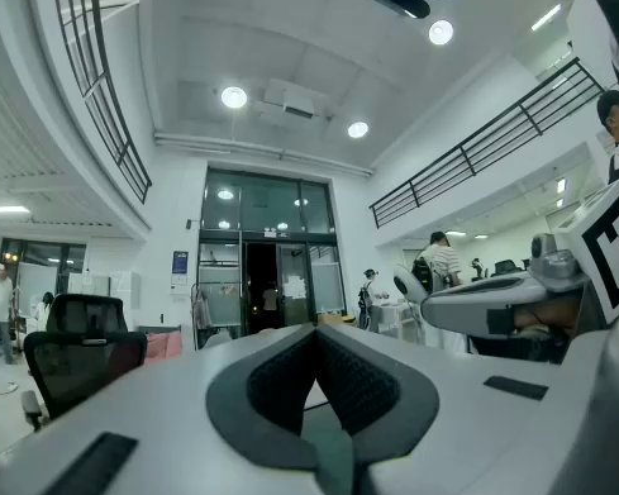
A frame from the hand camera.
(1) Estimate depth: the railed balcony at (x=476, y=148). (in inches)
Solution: I'd estimate 114.7 inches.
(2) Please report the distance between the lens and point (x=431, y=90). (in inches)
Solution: Estimated at 140.5 inches.
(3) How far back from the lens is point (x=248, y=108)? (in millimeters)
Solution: Roughly 4075 millimeters from the viewpoint.
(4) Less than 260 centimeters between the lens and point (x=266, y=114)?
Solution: Nope
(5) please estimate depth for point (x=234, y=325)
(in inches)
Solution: The camera is 152.6 inches from point (x=234, y=325).
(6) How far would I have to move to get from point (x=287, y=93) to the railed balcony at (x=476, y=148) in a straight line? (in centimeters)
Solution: Close to 425.9 centimeters.
